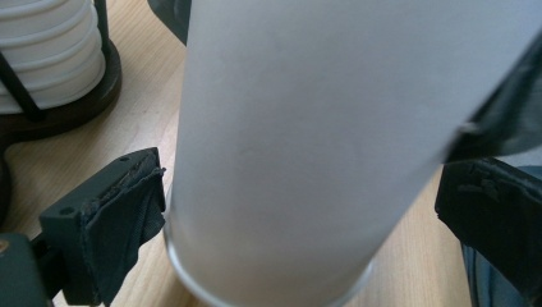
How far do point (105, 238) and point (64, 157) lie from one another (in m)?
0.124

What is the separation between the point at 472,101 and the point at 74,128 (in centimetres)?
19.4

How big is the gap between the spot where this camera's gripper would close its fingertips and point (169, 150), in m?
0.102

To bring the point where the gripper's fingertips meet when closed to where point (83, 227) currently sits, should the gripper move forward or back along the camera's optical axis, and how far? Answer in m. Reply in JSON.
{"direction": "back", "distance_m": 0.056}

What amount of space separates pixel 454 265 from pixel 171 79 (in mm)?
253

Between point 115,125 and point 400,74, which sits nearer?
point 400,74

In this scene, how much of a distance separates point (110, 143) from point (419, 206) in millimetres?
231

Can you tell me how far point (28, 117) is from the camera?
14.7 centimetres

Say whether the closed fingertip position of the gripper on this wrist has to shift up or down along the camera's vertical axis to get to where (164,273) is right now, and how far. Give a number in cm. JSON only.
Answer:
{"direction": "down", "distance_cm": 5.5}

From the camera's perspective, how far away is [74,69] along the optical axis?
151 mm

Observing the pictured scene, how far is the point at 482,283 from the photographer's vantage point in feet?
0.627

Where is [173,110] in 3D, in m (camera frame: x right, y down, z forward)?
(-0.069, -0.030, 0.198)

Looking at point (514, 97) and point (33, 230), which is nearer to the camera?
point (514, 97)

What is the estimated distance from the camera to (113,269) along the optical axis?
0.217 ft

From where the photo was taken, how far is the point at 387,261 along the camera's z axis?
18.7cm

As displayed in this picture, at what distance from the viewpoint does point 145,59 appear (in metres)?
0.215

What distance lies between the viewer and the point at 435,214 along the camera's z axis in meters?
0.223

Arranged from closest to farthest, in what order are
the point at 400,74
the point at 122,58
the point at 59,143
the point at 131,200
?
the point at 400,74, the point at 131,200, the point at 59,143, the point at 122,58

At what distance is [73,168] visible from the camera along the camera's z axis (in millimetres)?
156

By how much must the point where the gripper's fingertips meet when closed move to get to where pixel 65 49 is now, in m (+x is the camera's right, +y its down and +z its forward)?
(-0.115, -0.060, 0.028)

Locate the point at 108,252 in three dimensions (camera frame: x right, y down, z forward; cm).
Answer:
(-3.8, 2.3, 6.4)

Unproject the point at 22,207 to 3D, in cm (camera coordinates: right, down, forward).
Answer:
(-12.4, 2.8, 13.8)

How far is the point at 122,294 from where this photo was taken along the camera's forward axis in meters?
0.131

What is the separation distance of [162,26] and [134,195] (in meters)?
0.216

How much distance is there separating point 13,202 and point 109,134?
0.058m

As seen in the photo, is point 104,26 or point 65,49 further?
point 104,26

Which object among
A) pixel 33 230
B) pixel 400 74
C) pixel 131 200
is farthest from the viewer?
pixel 33 230
